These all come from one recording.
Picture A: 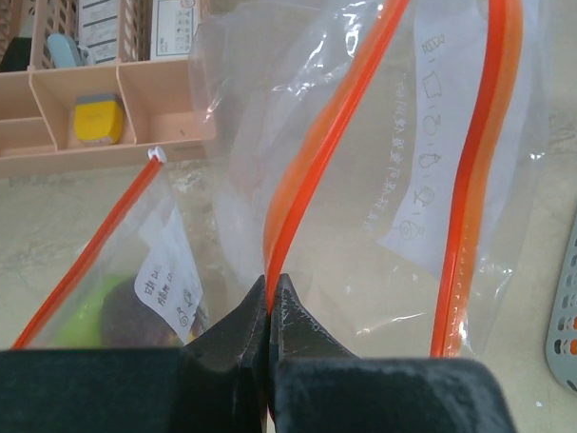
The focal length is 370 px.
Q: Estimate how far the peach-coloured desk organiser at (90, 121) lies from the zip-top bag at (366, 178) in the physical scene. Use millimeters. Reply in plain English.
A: Best guess: 296 mm.
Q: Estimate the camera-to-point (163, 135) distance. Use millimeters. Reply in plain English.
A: It's 426 mm away.
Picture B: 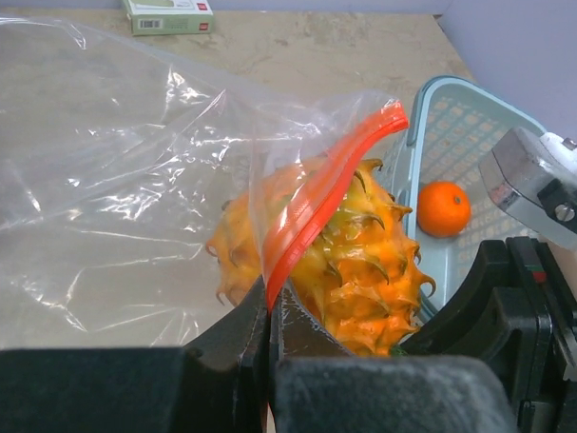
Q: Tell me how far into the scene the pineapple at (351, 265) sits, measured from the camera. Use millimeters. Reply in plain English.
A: Maybe 151 mm.
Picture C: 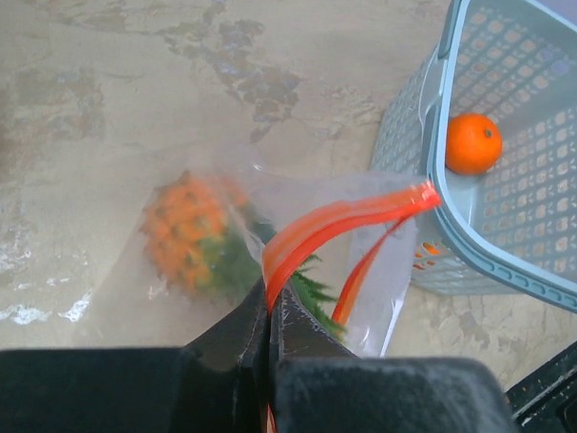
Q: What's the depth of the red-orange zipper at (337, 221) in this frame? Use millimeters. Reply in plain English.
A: Around 139 mm.
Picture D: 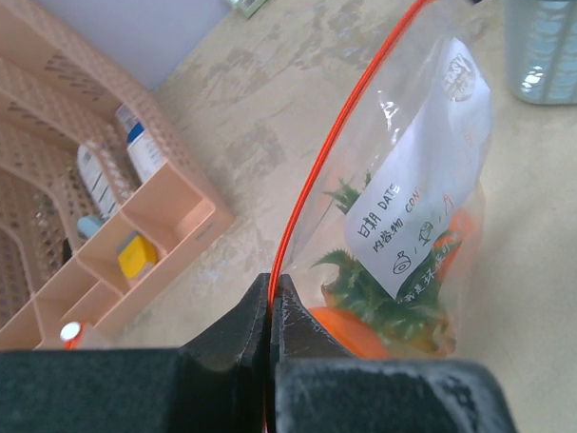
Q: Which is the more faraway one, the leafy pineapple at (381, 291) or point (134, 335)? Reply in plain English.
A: My answer is point (134, 335).
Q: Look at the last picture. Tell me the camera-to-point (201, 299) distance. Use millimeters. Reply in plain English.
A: Roughly 450 mm.
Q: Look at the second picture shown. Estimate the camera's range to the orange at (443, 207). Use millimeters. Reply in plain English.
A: Approximately 477 mm.
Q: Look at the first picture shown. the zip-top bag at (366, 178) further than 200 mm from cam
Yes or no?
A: yes
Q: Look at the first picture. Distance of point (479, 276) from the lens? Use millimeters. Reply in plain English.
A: Looks like 381 mm.
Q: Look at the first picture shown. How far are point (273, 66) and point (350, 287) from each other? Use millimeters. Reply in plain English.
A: My estimate is 284 mm.
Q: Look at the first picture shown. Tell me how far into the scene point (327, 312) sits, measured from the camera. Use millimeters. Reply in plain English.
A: It's about 371 mm away.
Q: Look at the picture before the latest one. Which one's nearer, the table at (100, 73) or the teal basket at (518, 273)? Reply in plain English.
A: That would be the teal basket.
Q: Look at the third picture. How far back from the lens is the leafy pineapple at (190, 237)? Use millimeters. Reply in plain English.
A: Close to 352 mm.
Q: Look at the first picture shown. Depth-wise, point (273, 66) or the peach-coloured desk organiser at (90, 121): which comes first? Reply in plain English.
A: I'd say the peach-coloured desk organiser at (90, 121).
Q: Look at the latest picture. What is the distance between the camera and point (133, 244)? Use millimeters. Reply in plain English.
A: Approximately 457 mm.
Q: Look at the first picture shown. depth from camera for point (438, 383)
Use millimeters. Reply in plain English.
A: 31 mm, roughly.
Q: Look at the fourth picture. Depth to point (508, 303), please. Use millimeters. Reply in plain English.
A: It's roughly 311 mm from the lens.
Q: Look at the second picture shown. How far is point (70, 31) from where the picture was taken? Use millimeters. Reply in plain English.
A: Roughly 469 mm.
